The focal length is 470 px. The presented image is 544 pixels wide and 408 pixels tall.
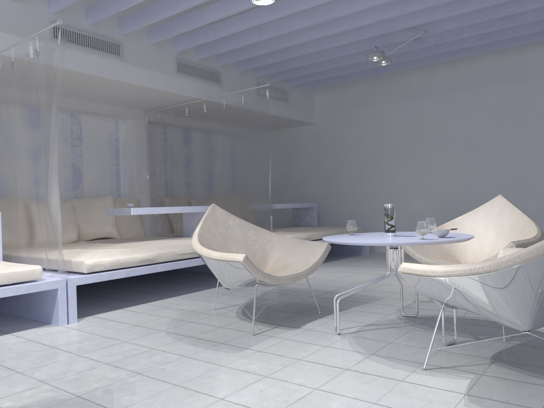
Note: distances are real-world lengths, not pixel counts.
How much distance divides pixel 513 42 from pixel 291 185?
3.77 m

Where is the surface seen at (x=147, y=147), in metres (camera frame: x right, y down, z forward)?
(-1.59, -0.72, 6.02)

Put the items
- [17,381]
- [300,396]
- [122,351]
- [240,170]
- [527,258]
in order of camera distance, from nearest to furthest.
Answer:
[527,258]
[300,396]
[17,381]
[122,351]
[240,170]

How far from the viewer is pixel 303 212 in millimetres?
7100

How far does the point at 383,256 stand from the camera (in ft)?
20.6

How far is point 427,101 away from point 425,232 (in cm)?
453

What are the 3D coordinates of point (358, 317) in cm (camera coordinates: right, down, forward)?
(55, 72, 301)

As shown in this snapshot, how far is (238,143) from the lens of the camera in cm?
506

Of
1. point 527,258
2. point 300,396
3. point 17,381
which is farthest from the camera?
point 17,381

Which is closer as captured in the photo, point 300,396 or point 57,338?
point 300,396

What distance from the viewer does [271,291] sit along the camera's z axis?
3990 millimetres

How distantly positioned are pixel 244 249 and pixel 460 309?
4.92 feet

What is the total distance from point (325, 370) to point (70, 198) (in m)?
4.31

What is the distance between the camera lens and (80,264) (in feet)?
10.5

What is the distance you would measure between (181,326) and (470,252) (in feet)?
7.06

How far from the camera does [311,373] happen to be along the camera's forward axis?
6.68 feet

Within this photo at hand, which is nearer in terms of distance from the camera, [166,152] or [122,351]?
[122,351]

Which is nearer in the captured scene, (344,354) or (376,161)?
(344,354)

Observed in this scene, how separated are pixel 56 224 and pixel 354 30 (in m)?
3.59

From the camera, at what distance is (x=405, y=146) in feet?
21.7

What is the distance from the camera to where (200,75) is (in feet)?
17.9

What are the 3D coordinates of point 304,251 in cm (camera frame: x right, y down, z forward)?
(22, 33, 325)

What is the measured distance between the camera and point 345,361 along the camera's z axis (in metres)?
2.18
